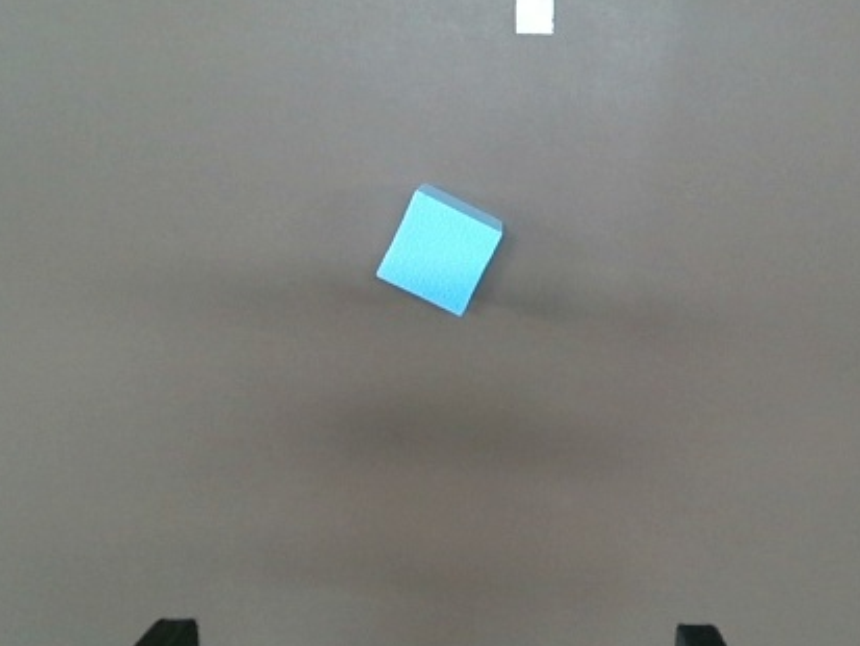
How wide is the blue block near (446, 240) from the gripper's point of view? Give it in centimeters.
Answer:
6.0 cm
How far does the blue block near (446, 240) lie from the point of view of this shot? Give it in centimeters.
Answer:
50.8 cm
